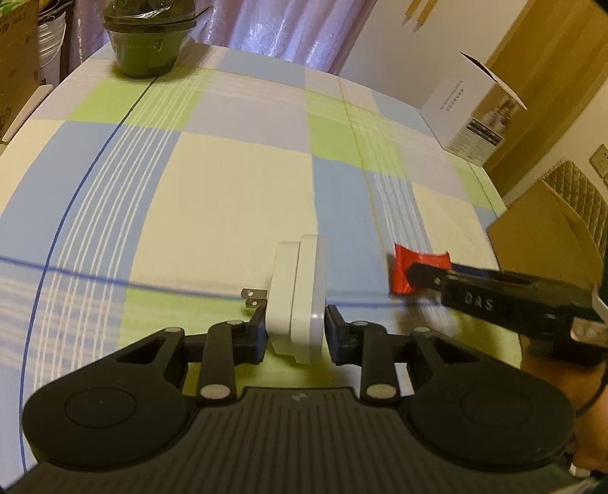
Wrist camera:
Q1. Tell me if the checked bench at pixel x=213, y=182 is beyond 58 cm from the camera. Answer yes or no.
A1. no

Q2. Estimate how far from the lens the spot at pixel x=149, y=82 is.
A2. 29.3 cm

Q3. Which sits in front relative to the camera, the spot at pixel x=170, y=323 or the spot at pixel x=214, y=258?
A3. the spot at pixel x=170, y=323

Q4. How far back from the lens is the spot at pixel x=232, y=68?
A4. 37.4 cm

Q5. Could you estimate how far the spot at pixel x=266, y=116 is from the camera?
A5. 32.8 cm

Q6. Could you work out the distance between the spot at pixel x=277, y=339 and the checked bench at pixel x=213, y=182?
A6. 16.4 cm

